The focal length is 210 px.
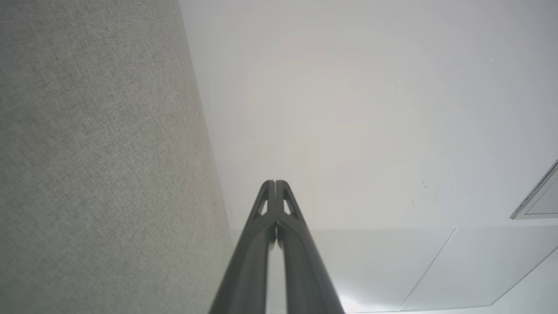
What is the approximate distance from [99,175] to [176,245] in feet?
0.476

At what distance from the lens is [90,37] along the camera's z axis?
16.0cm

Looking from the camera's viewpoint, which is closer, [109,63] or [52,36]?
[52,36]

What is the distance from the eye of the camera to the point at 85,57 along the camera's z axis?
156 millimetres

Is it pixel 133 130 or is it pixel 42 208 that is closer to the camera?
pixel 42 208

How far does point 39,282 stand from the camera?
119mm

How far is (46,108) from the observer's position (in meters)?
0.128

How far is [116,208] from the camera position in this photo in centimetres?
17.9

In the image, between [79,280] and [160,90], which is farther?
[160,90]

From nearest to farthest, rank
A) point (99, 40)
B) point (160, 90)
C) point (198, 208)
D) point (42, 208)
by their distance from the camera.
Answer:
point (42, 208) < point (99, 40) < point (160, 90) < point (198, 208)

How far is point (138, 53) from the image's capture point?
215 millimetres

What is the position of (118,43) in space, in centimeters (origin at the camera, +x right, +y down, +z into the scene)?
(-14.2, -9.7, 18.8)

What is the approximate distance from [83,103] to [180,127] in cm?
13.6

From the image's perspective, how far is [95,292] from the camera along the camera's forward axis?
15.6cm

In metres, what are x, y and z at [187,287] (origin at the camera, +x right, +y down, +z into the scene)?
(-0.123, 0.188, 0.294)

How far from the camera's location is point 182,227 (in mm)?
285

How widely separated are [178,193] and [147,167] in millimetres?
72

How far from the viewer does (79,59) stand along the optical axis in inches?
5.95

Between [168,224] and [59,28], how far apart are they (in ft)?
0.677

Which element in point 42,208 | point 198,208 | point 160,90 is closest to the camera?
point 42,208

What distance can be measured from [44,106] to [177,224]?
19.1cm

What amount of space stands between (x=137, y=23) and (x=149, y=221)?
202 millimetres

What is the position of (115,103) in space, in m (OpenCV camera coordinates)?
(-0.139, -0.042, 0.183)
